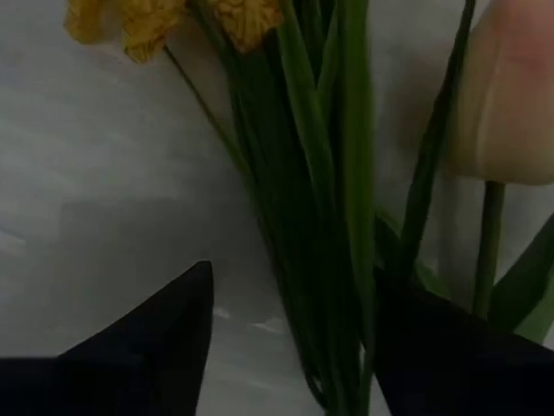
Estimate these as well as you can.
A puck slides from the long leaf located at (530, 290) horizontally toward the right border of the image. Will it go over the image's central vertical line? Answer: no
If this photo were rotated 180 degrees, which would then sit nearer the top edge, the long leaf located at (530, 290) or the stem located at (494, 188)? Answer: the long leaf
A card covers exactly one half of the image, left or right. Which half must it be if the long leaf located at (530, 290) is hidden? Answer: right
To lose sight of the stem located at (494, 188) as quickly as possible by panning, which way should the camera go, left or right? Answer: left
